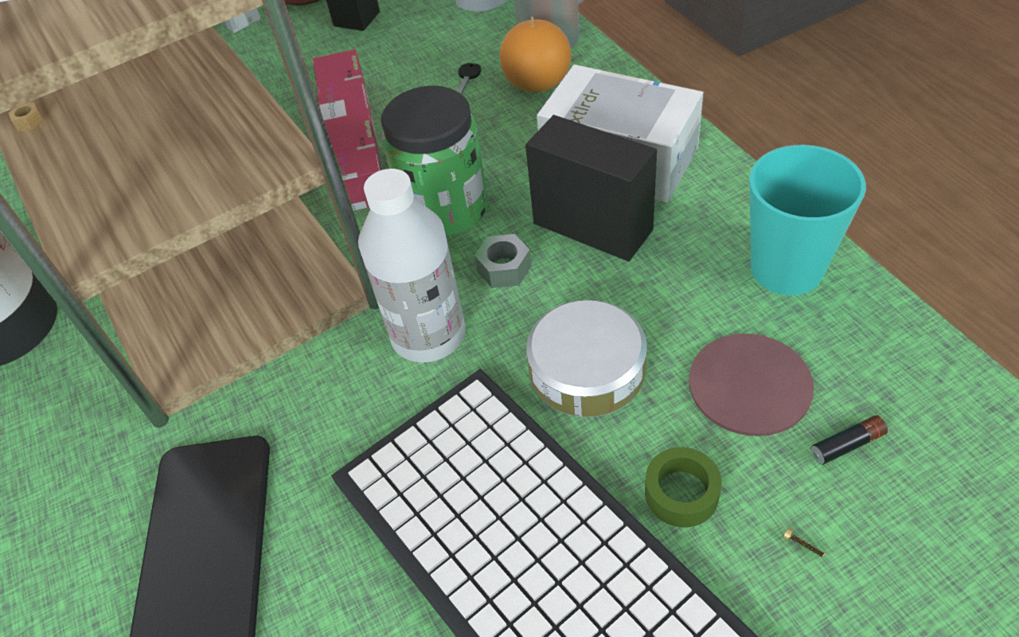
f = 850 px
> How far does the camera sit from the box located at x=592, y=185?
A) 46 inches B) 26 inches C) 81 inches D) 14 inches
B
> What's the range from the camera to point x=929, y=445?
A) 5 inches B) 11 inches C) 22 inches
C
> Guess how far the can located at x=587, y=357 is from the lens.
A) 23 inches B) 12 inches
A
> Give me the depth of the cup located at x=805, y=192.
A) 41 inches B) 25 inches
B
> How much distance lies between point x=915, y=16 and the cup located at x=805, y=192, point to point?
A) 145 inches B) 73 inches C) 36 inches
B
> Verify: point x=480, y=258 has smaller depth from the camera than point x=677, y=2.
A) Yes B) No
A
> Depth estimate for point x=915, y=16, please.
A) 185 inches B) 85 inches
B
